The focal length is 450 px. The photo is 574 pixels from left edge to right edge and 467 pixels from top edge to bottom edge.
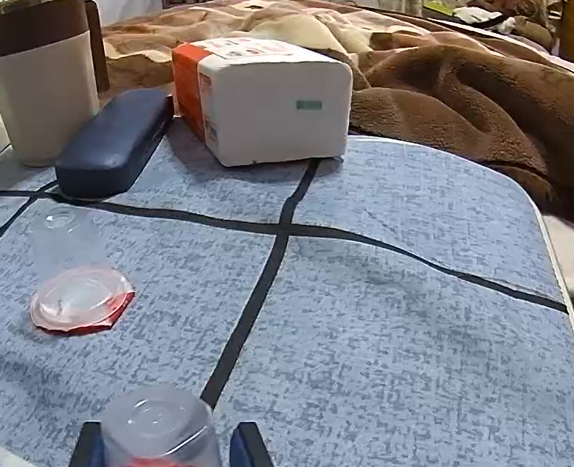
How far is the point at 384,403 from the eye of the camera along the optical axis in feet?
0.487

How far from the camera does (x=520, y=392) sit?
0.510ft

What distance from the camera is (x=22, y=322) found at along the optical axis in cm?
16.9

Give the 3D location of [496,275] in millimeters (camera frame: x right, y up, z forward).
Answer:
(109, -16, 215)

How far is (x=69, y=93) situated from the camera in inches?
11.29

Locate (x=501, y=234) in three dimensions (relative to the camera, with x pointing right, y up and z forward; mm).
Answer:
(128, 6, 247)

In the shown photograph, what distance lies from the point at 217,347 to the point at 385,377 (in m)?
0.065

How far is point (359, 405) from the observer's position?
147mm

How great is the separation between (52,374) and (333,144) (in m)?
0.223

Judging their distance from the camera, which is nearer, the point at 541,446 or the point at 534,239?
the point at 541,446

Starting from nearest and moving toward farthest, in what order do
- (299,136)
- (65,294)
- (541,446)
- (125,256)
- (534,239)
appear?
(541,446), (65,294), (125,256), (534,239), (299,136)

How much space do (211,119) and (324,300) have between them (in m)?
0.143

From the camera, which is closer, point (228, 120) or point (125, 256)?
point (125, 256)

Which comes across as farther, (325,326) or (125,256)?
(125,256)

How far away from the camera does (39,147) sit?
0.295 m

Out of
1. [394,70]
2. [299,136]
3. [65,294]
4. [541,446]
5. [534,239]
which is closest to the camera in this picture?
[541,446]

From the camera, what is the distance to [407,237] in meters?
0.236

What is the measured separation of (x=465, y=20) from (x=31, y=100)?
210.7 centimetres

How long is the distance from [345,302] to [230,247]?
0.209 ft

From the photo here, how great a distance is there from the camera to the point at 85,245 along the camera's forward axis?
21.6cm

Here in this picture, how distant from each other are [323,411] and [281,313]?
0.162ft

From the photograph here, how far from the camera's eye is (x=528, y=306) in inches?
7.77

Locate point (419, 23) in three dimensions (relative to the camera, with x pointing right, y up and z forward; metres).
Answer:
(0.508, 0.746, 1.439)
